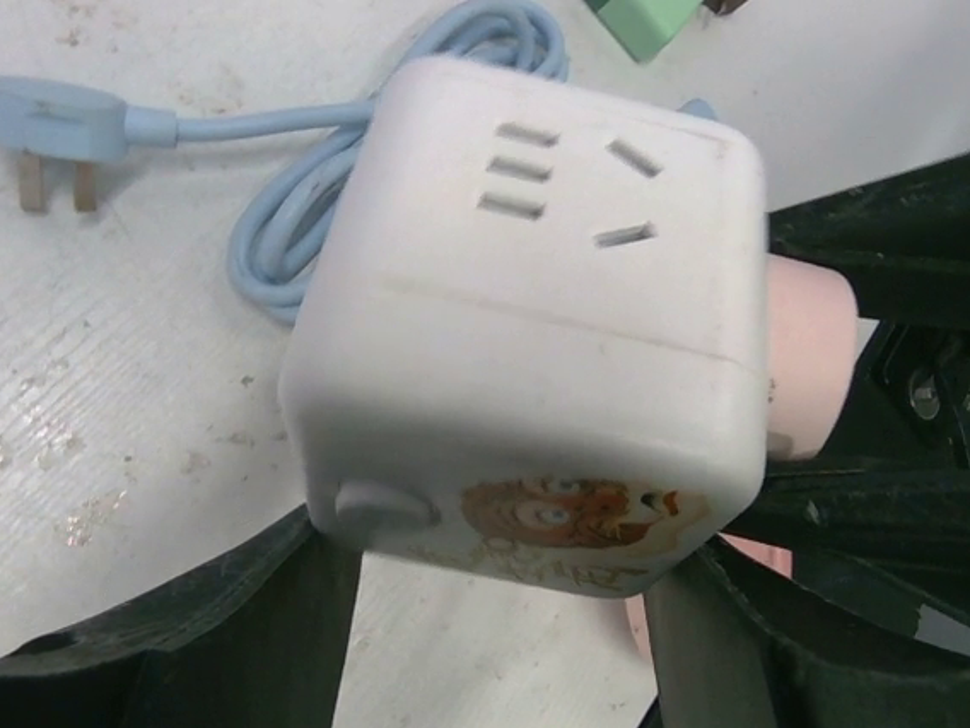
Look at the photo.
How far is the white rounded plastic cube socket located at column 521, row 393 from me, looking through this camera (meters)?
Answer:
roughly 0.078 m
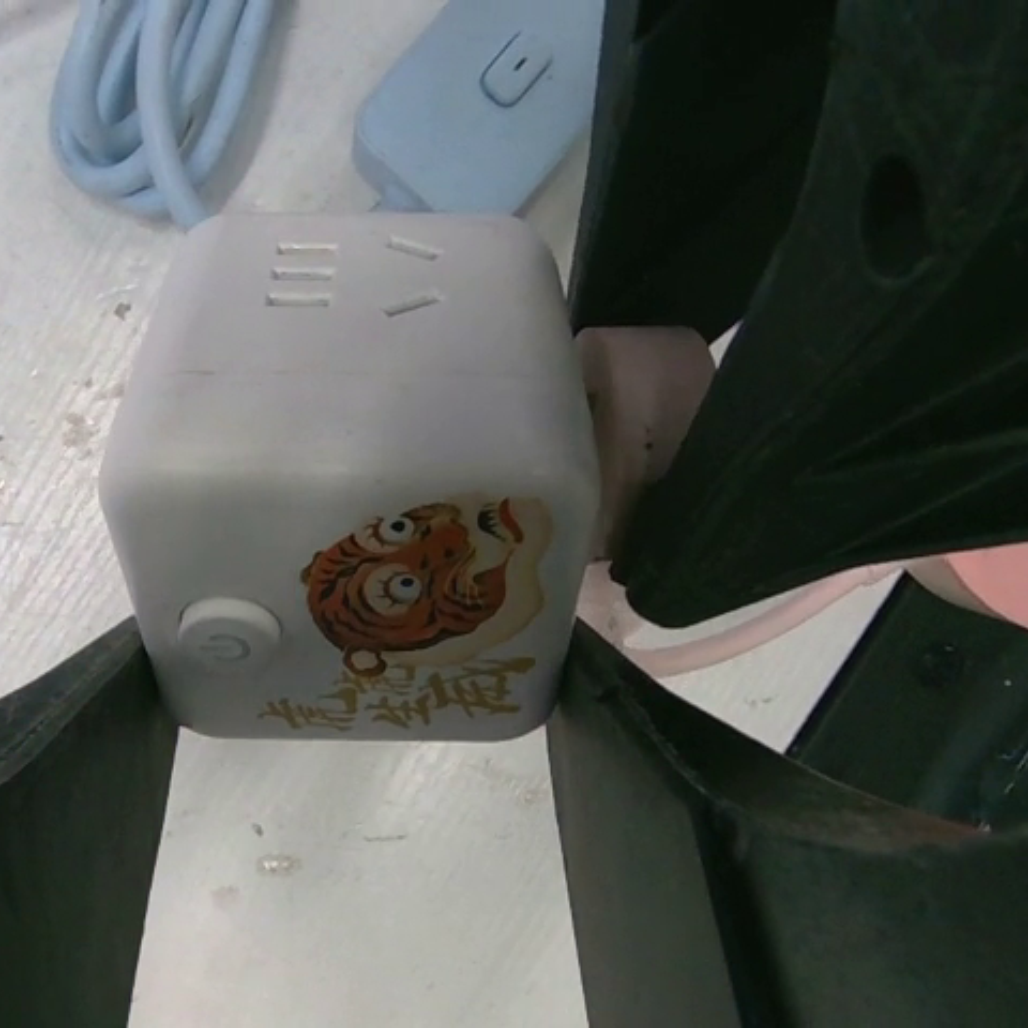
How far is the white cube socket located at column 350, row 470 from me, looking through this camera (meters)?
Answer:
roughly 0.099 m
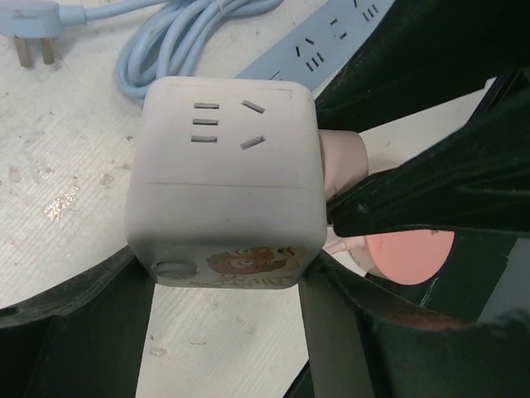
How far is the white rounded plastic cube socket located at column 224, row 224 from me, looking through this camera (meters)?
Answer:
roughly 0.093 m
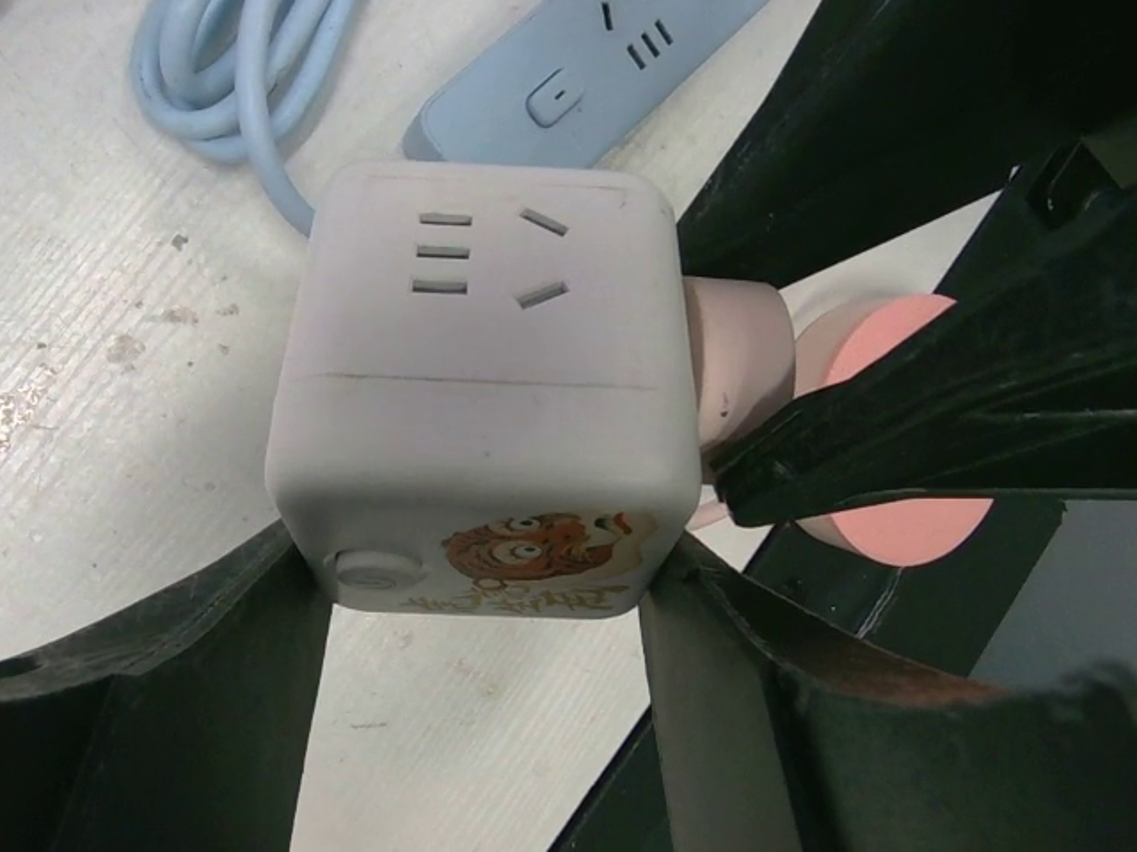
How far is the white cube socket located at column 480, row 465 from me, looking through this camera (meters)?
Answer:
roughly 0.092 m
